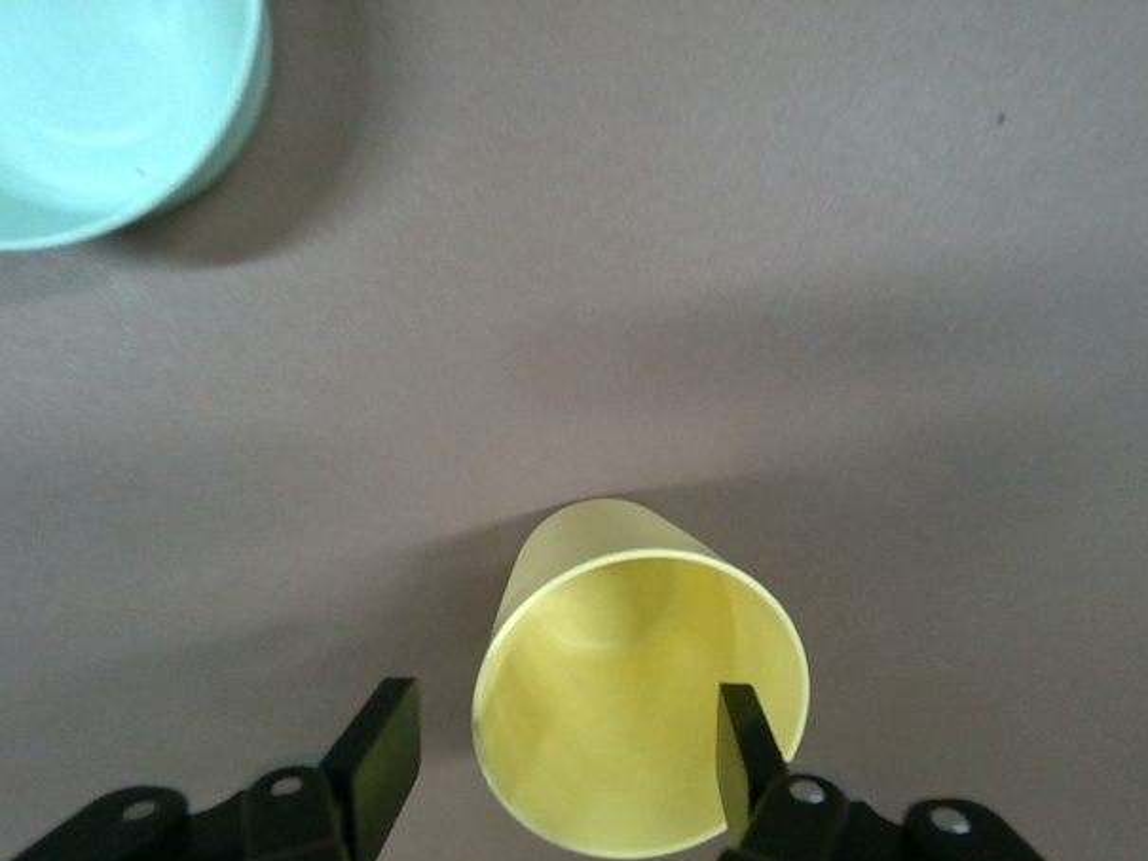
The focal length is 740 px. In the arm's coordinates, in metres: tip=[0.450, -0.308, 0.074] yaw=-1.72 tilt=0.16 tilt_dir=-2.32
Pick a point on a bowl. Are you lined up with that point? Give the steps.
Bowl: pixel (133, 99)
Spot straight below the gripper: (550, 618)
Gap right in the image ~ -0.107 m
Gap up in the image ~ 0.155 m
Image right, in the arm's axes = (cos(yaw), sin(yaw)) = (cos(-1.72), sin(-1.72)) = (-0.149, -0.989)
Image up, in the arm's axes = (-sin(yaw), cos(yaw)) = (0.989, -0.149)
Move = gap right * image right + gap up * image up = -0.107 * (-0.149, -0.989) + 0.155 * (0.989, -0.149) = (0.169, 0.083) m
New position = tip + move = (0.450, -0.308) + (0.169, 0.083) = (0.619, -0.225) m
Length of the move = sqrt(0.169**2 + 0.083**2) = 0.188 m
Lined up (within 0.02 m)? 0.188 >= 0.02, so no
